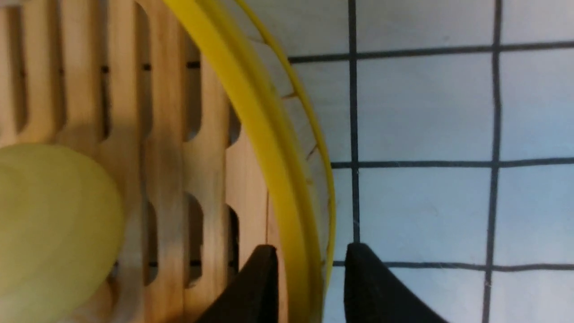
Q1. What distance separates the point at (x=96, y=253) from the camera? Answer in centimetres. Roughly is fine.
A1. Approximately 11 centimeters

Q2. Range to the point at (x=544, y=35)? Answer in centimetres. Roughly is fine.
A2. Approximately 14 centimeters

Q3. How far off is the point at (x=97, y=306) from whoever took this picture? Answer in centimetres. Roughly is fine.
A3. Approximately 13 centimeters

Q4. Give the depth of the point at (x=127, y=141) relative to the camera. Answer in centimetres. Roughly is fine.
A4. Approximately 13 centimeters

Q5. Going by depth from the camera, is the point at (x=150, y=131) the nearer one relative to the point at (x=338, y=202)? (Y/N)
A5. Y

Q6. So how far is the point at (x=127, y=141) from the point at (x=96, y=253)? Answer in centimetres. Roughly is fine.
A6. Approximately 4 centimeters

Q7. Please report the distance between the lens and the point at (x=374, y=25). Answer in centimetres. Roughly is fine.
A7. Approximately 14 centimeters

